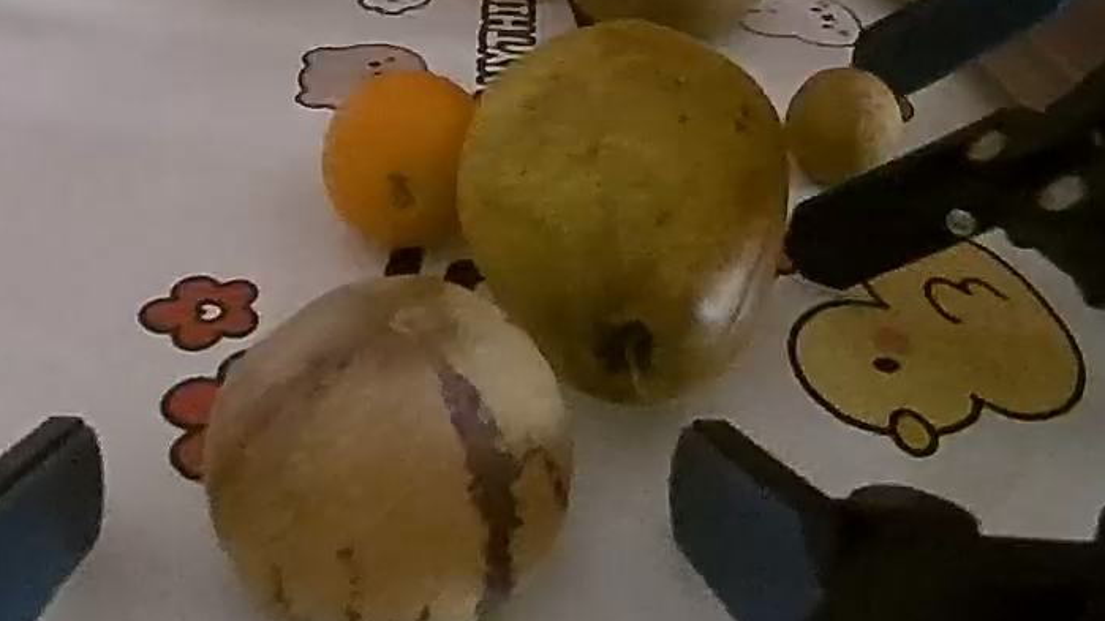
To push the brown oval fruit at (388, 438) toward the large green-yellow fruit at (625, 166), should I put my hand on the right or left side of the brown oval fruit at (388, 438), as seen from the camera?
A: left
B: right
-> A
Would a robot be mistaken if it reported that the brown oval fruit at (388, 438) appears left of the large green-yellow fruit at (625, 166) in the camera image?
A: yes
B: no
-> B
